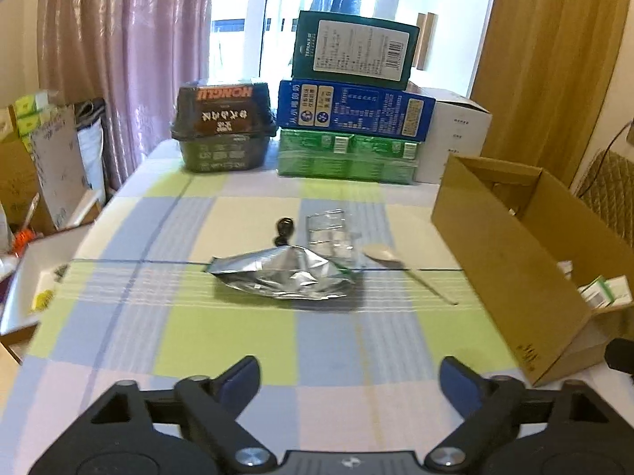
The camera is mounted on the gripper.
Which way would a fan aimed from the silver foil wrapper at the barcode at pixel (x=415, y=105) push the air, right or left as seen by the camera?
Right

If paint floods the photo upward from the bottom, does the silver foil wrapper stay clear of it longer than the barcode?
No

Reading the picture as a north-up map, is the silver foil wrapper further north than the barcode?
No

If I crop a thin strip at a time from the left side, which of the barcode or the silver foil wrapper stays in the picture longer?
The barcode

